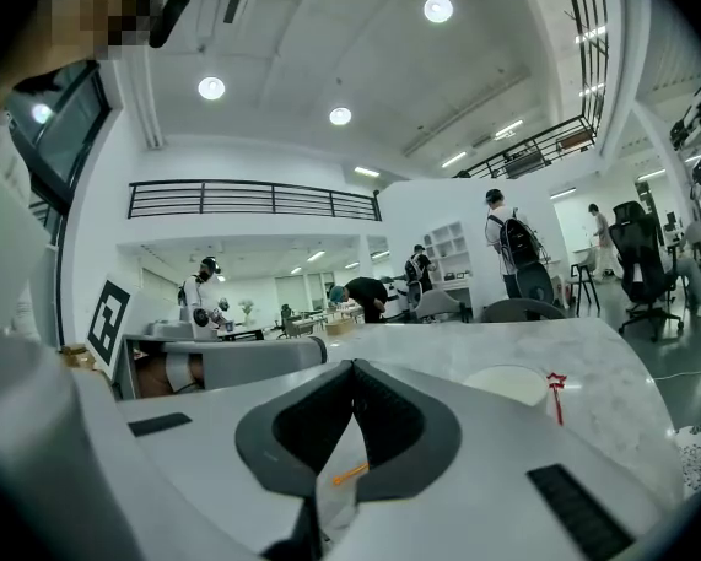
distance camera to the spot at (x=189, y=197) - 9 ft.
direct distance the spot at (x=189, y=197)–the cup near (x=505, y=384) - 15 ft.
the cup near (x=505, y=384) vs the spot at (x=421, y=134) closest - The cup near (x=505, y=384).
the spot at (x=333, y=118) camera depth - 11 ft.
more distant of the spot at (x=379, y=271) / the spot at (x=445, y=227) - The spot at (x=379, y=271).
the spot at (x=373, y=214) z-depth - 16 ft.
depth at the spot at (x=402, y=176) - 18 ft.
